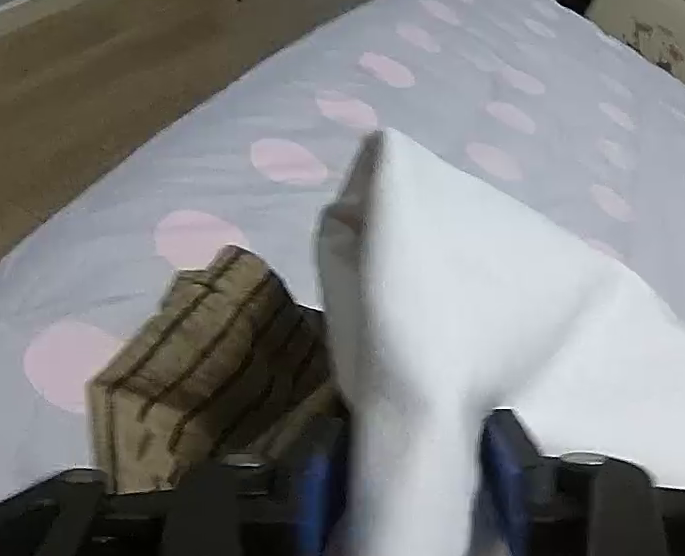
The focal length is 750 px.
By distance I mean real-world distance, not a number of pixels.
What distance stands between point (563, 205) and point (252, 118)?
1.252 feet

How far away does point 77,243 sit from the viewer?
1.664 ft

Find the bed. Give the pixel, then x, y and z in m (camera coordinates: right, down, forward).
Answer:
(513, 104), at (0.238, -0.243, 1.008)

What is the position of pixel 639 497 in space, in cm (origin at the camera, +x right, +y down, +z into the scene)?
(3.8, 2.9, 8.9)

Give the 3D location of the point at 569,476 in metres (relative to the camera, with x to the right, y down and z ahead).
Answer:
(0.032, 0.029, 0.102)

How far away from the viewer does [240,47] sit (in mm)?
1905

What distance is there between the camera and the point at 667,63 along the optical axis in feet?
8.084

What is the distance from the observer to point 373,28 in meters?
0.998

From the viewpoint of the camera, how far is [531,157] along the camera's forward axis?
0.913 meters

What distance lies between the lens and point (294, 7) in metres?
2.209

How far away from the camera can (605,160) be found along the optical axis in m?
1.006

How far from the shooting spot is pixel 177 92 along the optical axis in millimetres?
1652

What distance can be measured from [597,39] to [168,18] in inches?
42.72

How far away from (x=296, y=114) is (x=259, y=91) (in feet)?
0.156

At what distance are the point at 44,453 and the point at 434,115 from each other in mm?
640
